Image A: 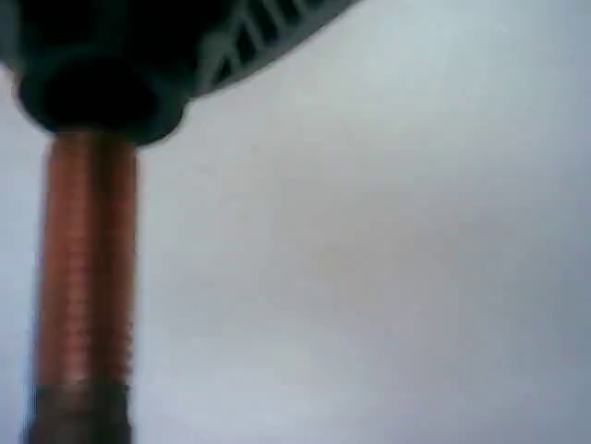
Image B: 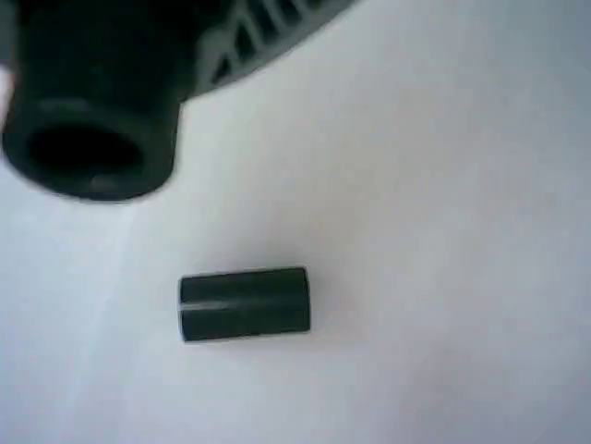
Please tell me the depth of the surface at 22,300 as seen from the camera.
24 cm
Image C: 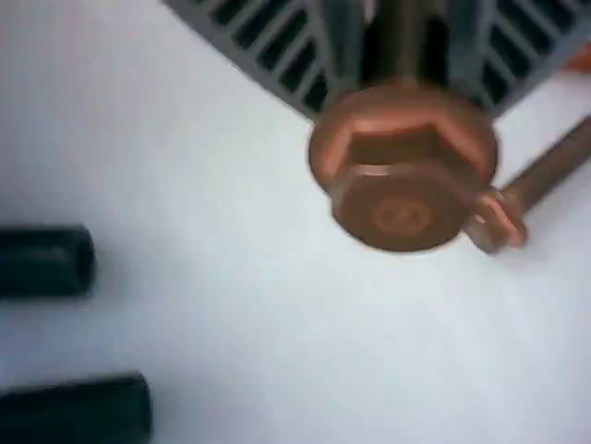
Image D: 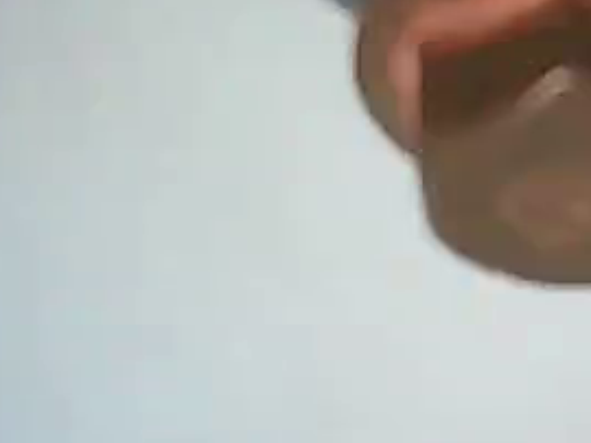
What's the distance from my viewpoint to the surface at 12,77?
20 cm
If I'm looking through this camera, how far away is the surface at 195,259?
21 cm
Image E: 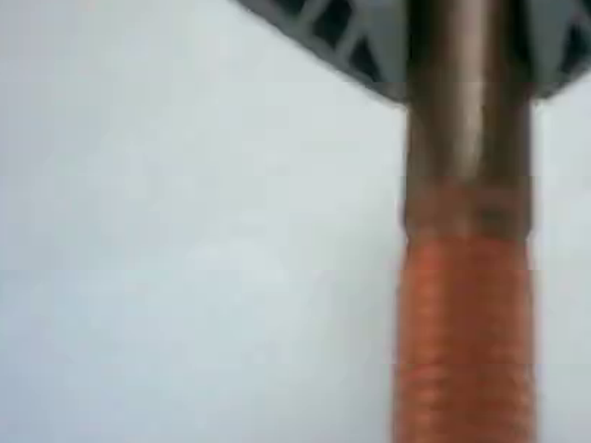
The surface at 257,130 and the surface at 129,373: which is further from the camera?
The surface at 129,373
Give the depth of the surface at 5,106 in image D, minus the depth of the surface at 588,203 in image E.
4 cm
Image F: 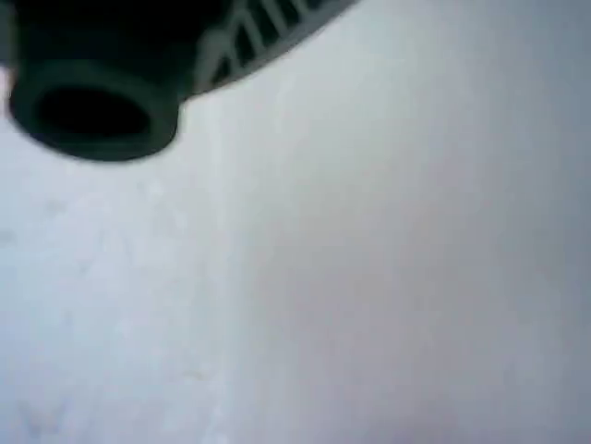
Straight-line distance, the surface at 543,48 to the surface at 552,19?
2 cm
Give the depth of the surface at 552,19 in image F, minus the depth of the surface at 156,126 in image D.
4 cm
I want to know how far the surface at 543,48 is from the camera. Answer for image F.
24 cm
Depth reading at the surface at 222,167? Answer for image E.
16 cm
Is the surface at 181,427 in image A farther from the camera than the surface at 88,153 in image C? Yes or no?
No
